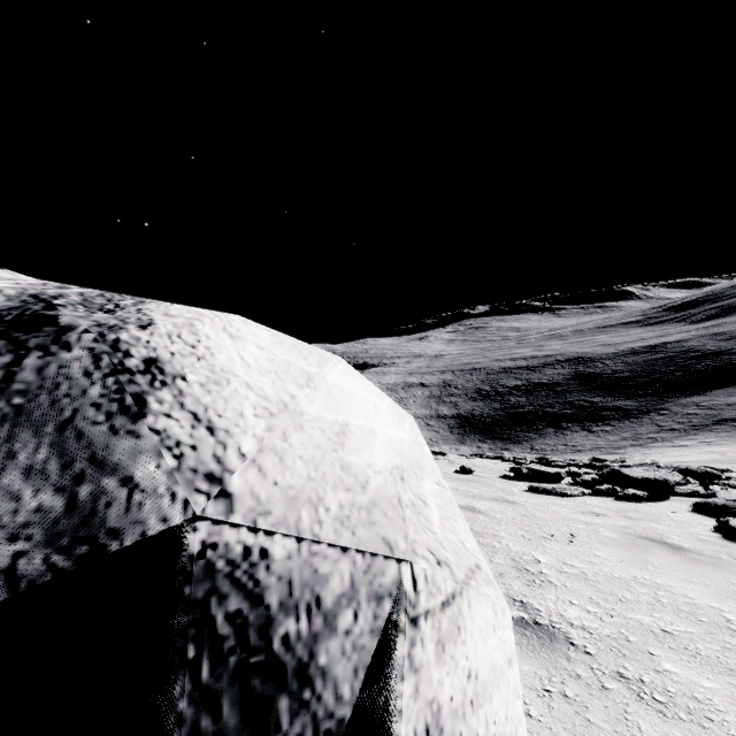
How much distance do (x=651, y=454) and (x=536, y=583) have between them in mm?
43500

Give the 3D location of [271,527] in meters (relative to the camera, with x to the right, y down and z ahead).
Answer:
(-0.32, 0.53, 1.23)

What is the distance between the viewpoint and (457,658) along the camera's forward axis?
1.38 metres

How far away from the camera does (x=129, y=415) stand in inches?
51.9

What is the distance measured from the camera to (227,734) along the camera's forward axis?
98 centimetres

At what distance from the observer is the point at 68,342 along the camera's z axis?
1.47 metres

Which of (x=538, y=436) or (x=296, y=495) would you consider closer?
(x=296, y=495)

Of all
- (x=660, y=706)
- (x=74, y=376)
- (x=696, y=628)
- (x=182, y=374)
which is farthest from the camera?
(x=696, y=628)

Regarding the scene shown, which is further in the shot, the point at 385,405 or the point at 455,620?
the point at 385,405

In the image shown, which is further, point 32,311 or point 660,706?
point 660,706

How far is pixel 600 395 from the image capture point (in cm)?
6894

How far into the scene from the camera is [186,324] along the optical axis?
1904 millimetres

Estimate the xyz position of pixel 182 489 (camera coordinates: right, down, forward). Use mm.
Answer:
(-600, 392, 1188)

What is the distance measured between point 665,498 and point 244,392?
9345mm

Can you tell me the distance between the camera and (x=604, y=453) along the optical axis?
4309 cm

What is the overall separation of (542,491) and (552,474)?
207cm

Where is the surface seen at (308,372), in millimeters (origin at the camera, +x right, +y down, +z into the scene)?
(-329, 22, 2047)

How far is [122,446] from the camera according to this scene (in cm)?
124

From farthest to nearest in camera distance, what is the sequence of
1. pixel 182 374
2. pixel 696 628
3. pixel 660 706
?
pixel 696 628 > pixel 660 706 > pixel 182 374

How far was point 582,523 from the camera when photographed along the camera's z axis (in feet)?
17.1

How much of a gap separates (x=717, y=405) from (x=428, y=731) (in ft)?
219

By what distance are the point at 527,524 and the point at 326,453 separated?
177 inches

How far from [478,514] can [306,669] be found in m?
4.85
